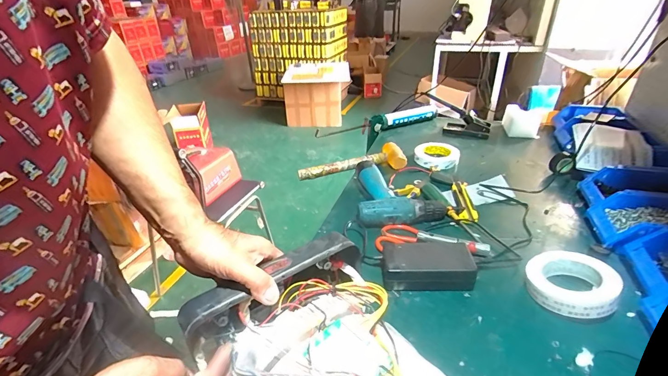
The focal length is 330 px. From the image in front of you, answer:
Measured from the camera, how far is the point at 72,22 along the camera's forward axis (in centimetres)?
21.9

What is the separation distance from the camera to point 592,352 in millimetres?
455

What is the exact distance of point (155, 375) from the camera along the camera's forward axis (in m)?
0.306

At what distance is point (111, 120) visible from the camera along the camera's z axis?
1.095 ft

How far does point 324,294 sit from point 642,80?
1.441 meters

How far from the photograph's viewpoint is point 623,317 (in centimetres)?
50.0

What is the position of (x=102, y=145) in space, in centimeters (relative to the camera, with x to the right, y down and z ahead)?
(-23.5, -4.3, 34.0)

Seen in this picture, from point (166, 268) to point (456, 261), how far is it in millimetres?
1550

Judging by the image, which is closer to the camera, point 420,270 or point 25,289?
point 25,289

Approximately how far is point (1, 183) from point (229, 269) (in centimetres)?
20.8

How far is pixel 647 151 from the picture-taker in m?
0.797

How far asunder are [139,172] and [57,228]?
122mm

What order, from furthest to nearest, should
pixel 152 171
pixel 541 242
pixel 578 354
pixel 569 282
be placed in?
pixel 541 242 > pixel 569 282 > pixel 578 354 > pixel 152 171

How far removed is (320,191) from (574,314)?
5.657 feet

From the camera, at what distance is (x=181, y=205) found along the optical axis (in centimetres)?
36.6

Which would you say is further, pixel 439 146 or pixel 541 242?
pixel 439 146

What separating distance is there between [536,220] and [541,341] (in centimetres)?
32.5

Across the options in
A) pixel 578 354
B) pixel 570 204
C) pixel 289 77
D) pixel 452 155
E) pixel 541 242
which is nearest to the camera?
pixel 578 354

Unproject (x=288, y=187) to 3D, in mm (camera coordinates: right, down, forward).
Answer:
(-307, -5, 2237)

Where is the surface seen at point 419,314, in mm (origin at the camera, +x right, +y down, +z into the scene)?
(136, 201, 530)

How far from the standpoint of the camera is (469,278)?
0.553 meters

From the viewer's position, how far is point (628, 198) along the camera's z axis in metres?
0.658

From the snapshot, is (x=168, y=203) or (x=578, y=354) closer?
(x=168, y=203)
